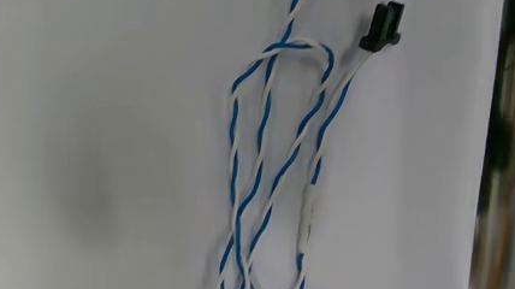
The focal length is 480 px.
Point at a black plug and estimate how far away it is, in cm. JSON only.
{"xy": [385, 23], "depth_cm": 11.1}
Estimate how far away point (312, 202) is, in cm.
12.8
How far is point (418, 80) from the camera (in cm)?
12.1
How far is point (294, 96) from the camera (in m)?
0.12
